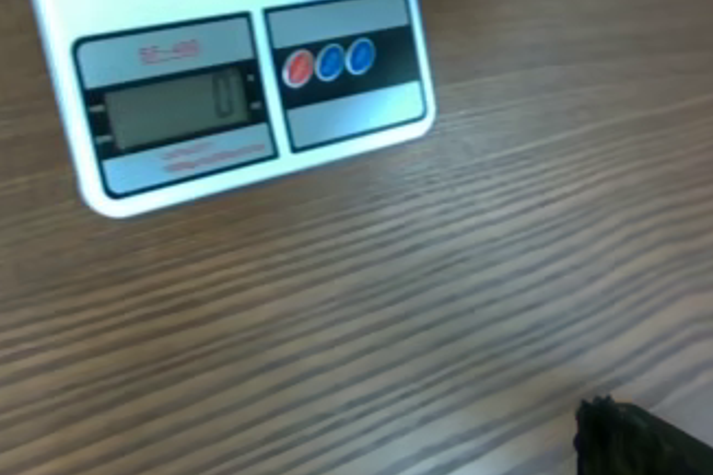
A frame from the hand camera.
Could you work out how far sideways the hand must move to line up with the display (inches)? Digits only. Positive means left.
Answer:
1.3
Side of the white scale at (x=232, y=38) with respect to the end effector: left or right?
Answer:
left
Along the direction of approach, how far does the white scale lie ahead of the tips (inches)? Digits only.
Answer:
7.3
